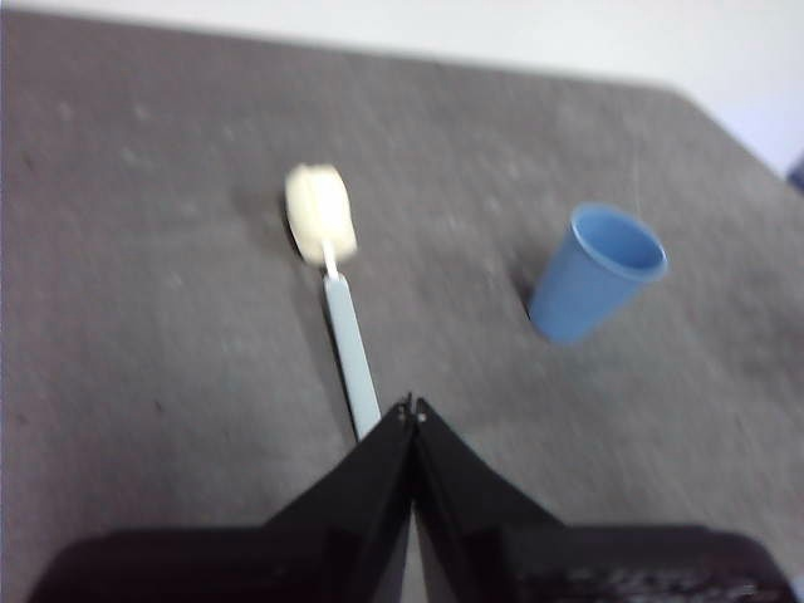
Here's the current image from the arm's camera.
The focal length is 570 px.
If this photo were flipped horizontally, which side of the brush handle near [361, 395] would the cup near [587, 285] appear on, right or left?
left
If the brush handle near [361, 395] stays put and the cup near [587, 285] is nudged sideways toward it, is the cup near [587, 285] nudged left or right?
left
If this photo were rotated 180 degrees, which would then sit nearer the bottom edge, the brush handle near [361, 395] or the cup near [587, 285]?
the cup
